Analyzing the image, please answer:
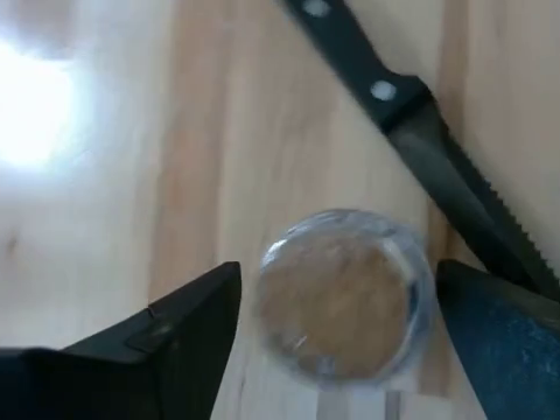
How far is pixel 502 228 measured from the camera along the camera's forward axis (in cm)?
10.7

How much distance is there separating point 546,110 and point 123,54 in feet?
0.553

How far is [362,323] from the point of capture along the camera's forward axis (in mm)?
117

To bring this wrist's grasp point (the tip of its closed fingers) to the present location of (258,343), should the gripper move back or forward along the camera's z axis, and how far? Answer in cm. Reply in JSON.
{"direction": "forward", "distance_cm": 2.9}

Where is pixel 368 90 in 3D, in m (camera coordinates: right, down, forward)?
(0.029, -0.039, 0.122)

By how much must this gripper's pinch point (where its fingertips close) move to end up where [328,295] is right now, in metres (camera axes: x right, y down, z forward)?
(0.000, 0.008, 0.013)

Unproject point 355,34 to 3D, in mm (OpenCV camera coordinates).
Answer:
(25, -59, 126)

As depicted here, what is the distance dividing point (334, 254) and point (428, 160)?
42mm

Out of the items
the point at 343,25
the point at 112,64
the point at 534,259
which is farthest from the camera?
the point at 112,64

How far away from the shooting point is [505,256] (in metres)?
0.106

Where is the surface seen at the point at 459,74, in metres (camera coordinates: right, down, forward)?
(0.059, -0.045, 0.121)

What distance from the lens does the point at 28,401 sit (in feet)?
0.122

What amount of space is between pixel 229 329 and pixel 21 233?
0.144 meters

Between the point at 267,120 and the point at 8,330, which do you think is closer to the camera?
the point at 267,120

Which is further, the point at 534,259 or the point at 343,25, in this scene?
the point at 343,25

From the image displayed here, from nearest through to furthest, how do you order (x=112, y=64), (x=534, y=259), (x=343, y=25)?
(x=534, y=259), (x=343, y=25), (x=112, y=64)

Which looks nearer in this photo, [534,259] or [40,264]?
[534,259]

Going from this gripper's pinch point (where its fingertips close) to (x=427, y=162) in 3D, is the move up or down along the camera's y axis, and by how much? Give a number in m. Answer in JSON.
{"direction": "up", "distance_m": 0.035}

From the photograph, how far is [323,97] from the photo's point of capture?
0.137 meters

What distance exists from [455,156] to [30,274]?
0.617 feet

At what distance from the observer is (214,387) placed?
85mm

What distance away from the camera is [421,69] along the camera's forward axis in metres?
0.126

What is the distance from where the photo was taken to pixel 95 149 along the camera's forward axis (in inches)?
6.82

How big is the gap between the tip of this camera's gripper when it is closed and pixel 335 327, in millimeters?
21

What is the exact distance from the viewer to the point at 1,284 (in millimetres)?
186

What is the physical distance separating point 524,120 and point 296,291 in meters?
0.090

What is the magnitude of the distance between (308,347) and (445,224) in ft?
0.195
